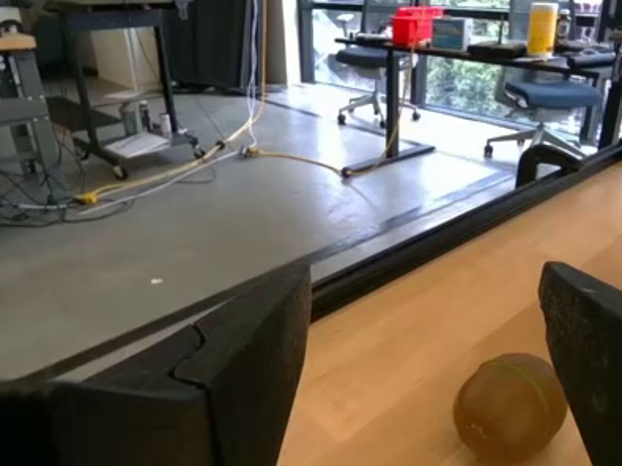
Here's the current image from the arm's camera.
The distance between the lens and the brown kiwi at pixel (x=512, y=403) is 259 mm.
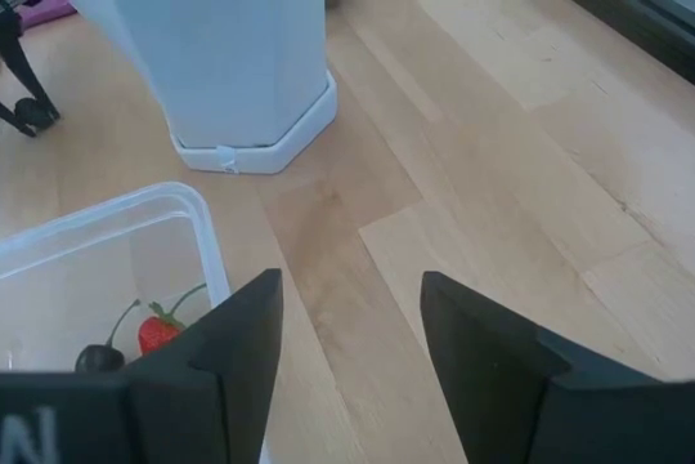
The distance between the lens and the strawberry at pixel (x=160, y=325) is 228 mm.
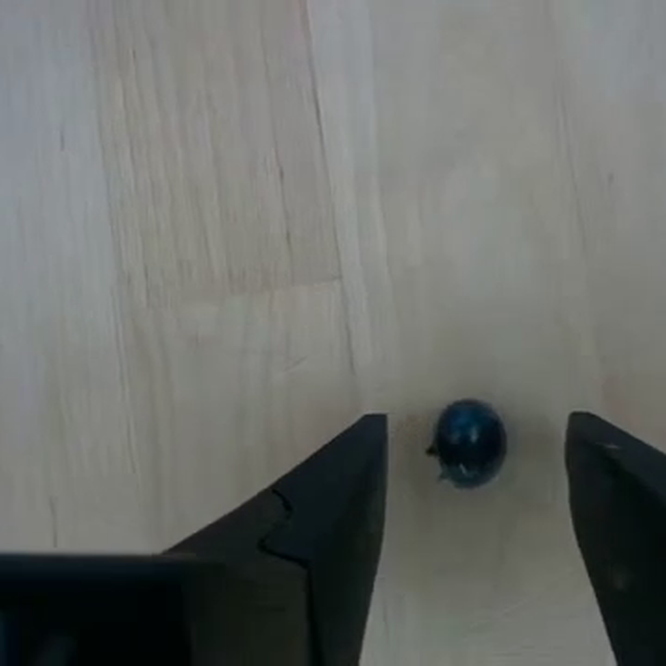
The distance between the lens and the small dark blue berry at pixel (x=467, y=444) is 111 mm.
